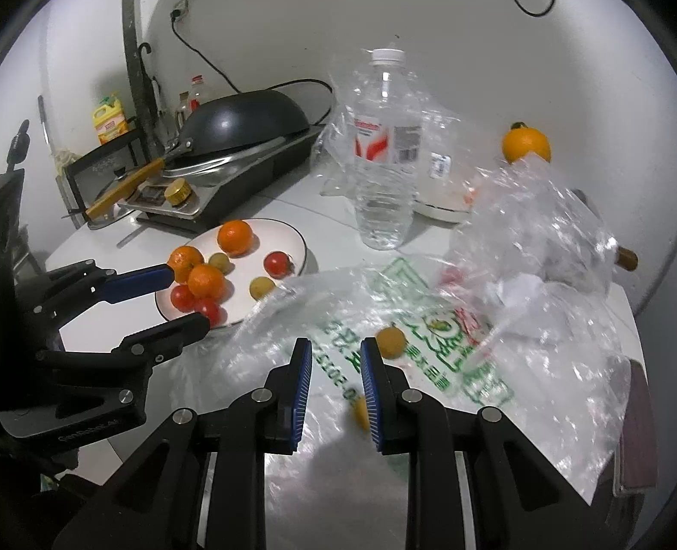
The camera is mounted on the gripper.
Given the spot at <319, 224> and the spot at <289, 350>, the farther one from the lens is the spot at <319, 224>.
The camera sees the spot at <470, 151> at a depth of 0.291 m.
When the spot at <340, 454> and the spot at <358, 255> are compared by camera distance, the farther is the spot at <358, 255>.
Of the spot at <349, 349> and the spot at <283, 434>, the one with the larger depth is the spot at <349, 349>.
From the spot at <289, 350> to the spot at <349, 349> it is 0.050 m.
